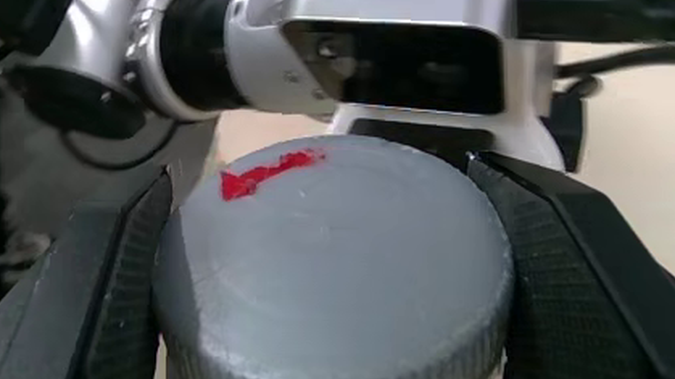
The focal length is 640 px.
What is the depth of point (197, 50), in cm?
28.2
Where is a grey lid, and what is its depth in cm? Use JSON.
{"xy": [334, 297], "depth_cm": 7.5}
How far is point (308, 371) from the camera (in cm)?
6.7
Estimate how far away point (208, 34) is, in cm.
27.8
